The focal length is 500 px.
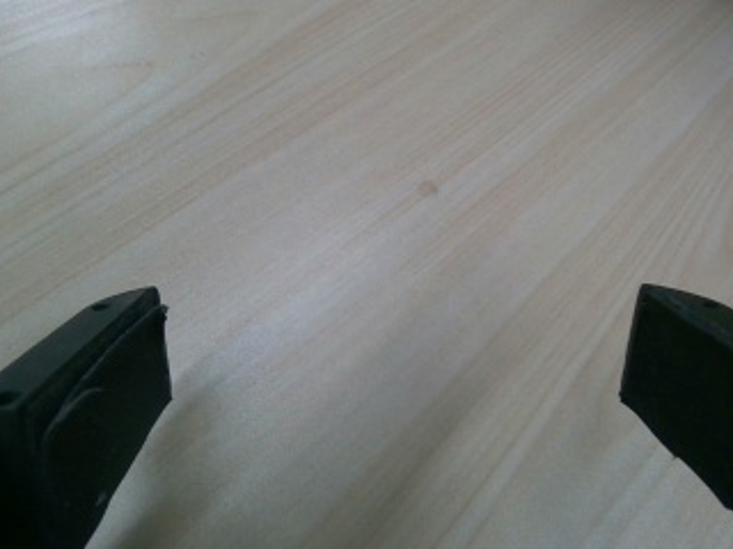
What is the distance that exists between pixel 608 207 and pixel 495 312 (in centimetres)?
5.8

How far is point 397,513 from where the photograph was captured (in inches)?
4.46

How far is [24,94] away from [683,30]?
24.8 cm

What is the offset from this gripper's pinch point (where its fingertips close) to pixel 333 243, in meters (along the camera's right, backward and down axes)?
(-0.014, -0.024, -0.016)

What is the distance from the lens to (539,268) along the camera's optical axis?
148mm

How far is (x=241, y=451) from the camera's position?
0.112 m

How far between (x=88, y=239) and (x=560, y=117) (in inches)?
6.11

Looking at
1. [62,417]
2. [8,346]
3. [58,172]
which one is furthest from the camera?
[58,172]

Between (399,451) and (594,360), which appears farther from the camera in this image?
(594,360)

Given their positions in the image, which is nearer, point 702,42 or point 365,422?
point 365,422

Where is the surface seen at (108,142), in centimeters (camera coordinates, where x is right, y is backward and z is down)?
(-7.3, -13.7, -3.7)

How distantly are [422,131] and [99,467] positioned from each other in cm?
13.1

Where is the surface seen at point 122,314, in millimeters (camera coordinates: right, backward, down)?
(-38, -76, 6)

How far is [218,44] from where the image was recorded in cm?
16.0

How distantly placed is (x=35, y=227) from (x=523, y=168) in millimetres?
143

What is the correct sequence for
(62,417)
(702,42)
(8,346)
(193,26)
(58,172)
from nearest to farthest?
(62,417) → (8,346) → (58,172) → (193,26) → (702,42)

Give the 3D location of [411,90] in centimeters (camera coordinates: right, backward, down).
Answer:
(1.5, -16.8, -6.2)

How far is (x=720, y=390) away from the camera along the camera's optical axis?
73 mm

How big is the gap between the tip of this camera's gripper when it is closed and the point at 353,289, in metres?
0.022

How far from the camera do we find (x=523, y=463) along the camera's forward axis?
12.4cm

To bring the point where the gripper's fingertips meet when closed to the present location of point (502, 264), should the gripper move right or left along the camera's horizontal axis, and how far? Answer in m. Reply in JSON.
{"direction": "right", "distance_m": 0.035}

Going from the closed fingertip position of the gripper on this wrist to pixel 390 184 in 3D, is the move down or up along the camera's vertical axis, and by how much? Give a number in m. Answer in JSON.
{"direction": "up", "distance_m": 0.035}

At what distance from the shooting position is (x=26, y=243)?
121mm

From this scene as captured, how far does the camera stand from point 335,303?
13.1 centimetres

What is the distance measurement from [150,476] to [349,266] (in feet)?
0.229

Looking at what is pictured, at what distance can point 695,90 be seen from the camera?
0.197m
